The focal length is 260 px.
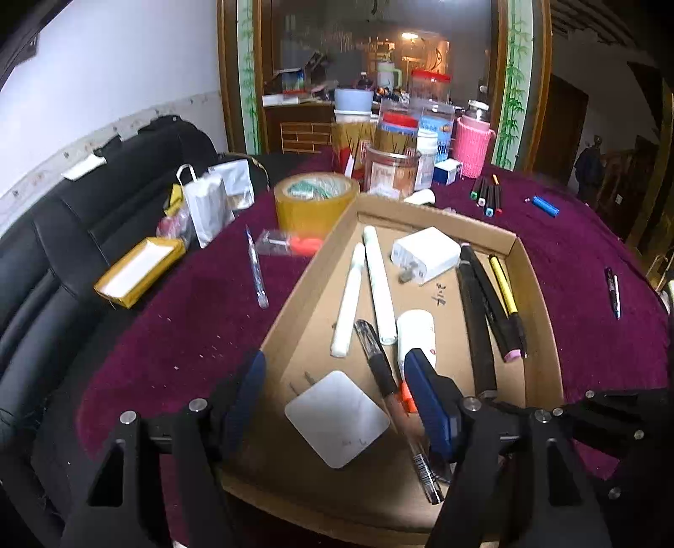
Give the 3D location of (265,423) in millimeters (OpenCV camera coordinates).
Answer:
(-47, 94, 151)

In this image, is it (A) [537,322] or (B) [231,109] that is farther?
(B) [231,109]

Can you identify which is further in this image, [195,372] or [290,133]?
[290,133]

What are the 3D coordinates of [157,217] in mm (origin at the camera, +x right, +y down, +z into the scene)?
(-731, -272, 860)

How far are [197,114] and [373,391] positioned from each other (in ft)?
5.828

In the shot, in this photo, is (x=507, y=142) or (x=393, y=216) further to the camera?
(x=507, y=142)

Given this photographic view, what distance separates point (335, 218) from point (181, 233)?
0.772 m

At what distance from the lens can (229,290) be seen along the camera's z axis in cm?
24.2

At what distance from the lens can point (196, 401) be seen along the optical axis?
2.84 inches

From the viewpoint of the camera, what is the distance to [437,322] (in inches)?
8.18

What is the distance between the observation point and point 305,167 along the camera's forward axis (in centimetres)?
49.6

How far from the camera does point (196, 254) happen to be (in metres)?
0.283

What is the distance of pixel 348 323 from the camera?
20.0 cm

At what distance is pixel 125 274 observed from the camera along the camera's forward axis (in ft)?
2.214

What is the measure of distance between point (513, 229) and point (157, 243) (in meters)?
1.062

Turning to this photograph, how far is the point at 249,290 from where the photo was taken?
0.242 m

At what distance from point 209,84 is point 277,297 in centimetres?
177.9

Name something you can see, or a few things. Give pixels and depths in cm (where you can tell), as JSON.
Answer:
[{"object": "yellow box", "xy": [139, 270], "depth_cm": 68.9}, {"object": "small white square charger", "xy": [337, 417], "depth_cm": 13.4}, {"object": "blue battery", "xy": [546, 207], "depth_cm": 42.2}, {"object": "cardboard tray", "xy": [544, 321], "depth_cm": 16.8}, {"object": "black sofa", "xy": [51, 253]}, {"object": "pink holder", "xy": [472, 148], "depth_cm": 45.6}]
